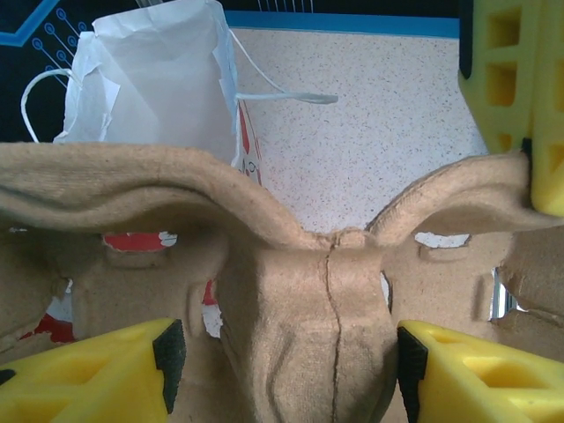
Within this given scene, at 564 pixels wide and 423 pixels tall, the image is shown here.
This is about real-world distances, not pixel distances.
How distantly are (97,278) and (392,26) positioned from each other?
66.9cm

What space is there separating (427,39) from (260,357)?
2.142 ft

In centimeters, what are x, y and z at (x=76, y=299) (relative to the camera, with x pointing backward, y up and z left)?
(-10.5, -2.7, 6.4)

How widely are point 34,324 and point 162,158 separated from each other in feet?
0.241

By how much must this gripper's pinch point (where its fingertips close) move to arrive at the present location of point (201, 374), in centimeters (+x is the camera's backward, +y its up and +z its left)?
(-1.6, -1.8, 2.7)

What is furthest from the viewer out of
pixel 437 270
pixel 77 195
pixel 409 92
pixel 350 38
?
pixel 350 38

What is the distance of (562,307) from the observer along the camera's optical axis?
4.40 inches

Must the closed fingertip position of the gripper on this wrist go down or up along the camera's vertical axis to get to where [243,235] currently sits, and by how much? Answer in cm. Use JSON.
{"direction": "up", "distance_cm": 2.9}

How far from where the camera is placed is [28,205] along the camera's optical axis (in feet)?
0.211

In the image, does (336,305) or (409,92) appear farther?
(409,92)

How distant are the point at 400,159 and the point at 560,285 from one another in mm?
397

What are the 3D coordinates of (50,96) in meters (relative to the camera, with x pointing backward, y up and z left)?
(-0.598, 0.202, 0.408)

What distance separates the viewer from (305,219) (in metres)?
0.475

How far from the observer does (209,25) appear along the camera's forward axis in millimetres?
302

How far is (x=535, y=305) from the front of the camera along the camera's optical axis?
0.391ft

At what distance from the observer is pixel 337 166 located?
1.652ft

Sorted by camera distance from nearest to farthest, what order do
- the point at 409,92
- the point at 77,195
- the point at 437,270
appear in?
the point at 77,195
the point at 437,270
the point at 409,92

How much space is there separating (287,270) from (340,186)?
425 millimetres

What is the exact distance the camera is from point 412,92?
1.758ft

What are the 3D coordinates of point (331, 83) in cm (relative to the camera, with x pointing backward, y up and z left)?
(-57.4, 21.4, -8.4)

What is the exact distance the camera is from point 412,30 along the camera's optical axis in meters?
0.601

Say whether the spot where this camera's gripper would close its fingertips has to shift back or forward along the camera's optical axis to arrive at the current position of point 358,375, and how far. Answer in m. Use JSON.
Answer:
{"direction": "back", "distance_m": 0.018}

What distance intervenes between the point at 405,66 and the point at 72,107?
49.5 centimetres

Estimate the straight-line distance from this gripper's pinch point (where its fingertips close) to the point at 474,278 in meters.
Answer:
0.070

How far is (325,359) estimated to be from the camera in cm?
7.3

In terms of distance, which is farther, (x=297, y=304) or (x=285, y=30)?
(x=285, y=30)

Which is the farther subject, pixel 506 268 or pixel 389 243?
pixel 506 268
